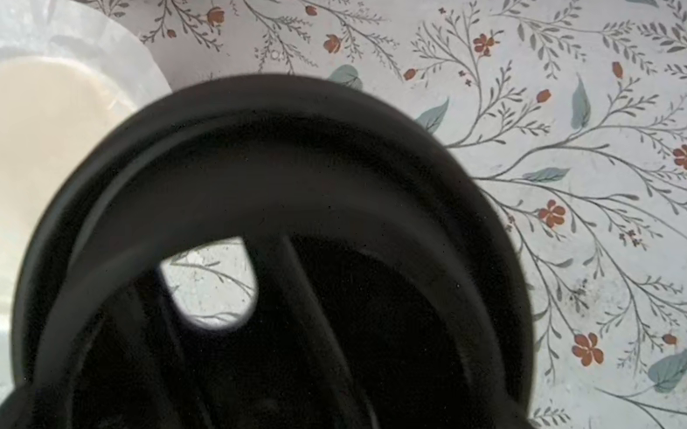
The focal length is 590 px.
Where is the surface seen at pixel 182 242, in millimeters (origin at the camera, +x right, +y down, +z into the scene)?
(-21, 3, 75)

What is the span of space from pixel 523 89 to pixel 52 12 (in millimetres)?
301

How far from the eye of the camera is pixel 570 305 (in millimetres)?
402

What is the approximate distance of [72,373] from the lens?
0.080 meters

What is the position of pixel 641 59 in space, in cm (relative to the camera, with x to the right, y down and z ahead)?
(19.1, -9.7, 40.3)

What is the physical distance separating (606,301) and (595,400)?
5.4 centimetres

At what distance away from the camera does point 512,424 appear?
9.0cm

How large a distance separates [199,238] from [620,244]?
379mm

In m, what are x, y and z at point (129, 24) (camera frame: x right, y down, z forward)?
(-0.142, -0.117, 0.359)

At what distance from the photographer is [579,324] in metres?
0.403

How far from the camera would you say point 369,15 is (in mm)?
379

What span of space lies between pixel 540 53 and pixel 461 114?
6.5 cm

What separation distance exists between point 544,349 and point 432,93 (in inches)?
6.29

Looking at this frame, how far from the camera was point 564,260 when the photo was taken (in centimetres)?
40.0

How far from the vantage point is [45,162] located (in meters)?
0.196

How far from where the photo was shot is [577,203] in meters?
0.400

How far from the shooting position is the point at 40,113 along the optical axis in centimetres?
19.3
